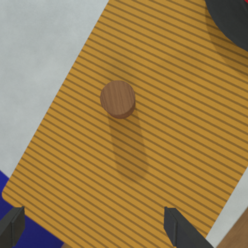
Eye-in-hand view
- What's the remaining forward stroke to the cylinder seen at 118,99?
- 12.5 cm.
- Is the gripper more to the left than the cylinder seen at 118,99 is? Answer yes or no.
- Yes.
